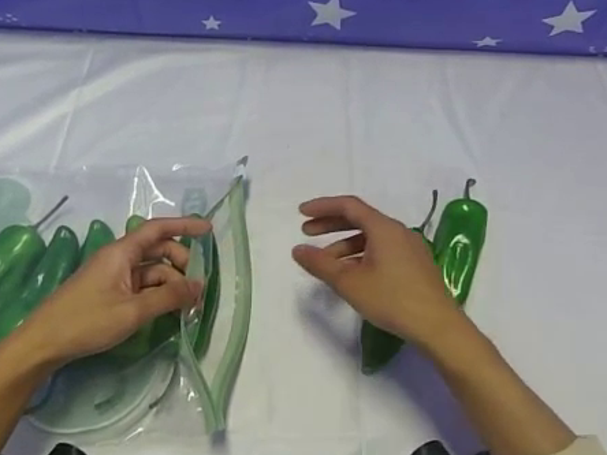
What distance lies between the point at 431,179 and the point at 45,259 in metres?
0.342

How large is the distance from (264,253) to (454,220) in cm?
16.4

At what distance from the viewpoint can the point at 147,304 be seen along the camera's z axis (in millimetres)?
414

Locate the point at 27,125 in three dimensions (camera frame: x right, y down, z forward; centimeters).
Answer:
(-26.7, -11.0, 61.7)

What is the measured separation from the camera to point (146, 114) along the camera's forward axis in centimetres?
62.8

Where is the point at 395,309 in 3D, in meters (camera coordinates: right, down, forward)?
(0.054, 0.052, 0.383)

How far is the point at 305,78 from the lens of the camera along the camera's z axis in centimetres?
67.3

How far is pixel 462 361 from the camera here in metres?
0.370

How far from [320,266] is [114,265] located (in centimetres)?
13.3

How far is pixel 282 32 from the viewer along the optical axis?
0.666 metres

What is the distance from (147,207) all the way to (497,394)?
0.333 m

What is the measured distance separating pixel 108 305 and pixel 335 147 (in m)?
0.297

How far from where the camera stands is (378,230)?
16.51 inches

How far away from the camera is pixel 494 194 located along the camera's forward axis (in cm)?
58.8

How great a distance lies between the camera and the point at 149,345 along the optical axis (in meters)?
0.482

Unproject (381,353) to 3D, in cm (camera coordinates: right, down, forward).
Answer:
(5.9, 10.3, 49.4)

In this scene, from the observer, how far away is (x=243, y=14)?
0.637 metres
